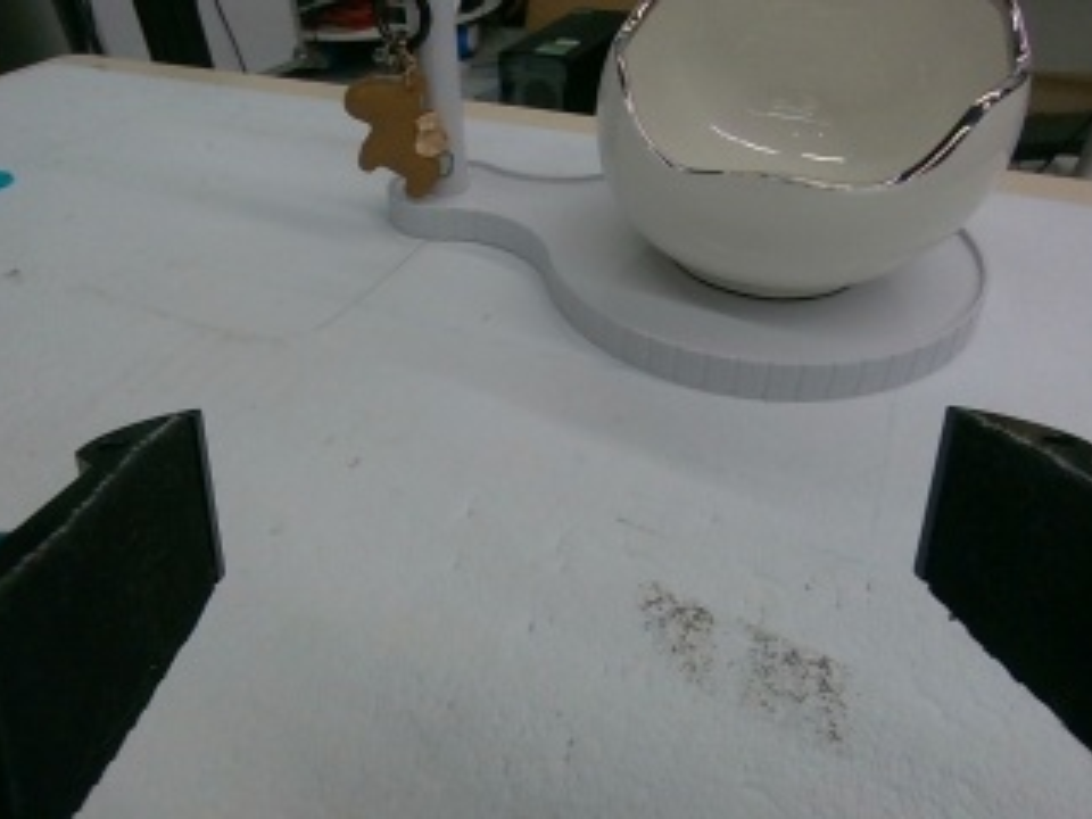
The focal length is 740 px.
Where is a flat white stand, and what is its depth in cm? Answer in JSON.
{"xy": [789, 342], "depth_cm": 24.9}
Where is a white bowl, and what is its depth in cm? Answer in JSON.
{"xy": [817, 145], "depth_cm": 28.9}
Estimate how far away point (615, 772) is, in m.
0.160
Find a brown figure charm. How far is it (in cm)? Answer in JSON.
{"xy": [397, 131], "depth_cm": 31.9}
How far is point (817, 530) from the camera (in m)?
0.206
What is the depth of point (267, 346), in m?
0.285
